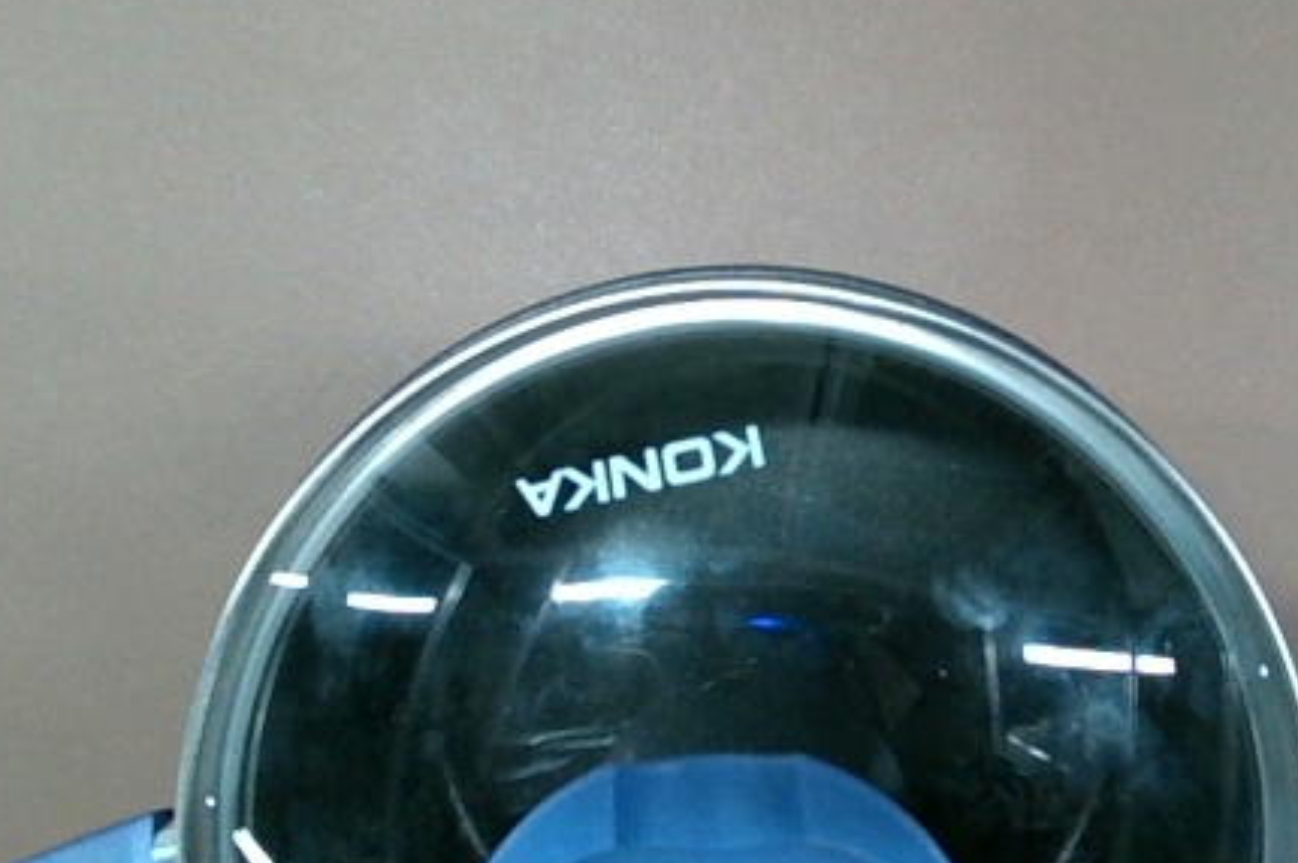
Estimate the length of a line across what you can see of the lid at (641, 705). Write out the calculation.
Real span ≈ 16.5 cm
Opposite edges: (181, 785), (1261, 598)
Span in pixels = √((1261 − 181)² + (785 − 598)²) = 1096 px
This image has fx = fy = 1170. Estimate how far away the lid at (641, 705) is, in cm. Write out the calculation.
Depth = focal length × real span / span in pixels = 1170 × 16.5 / 1096 = 17.6 cm
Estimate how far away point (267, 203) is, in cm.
26.2
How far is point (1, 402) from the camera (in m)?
0.27
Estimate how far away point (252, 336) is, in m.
0.26
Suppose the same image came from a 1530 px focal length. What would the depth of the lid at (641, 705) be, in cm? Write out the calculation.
Depth = focal length × real span / span in pixels = 1530 × 16.5 / 1096 = 23.0 cm
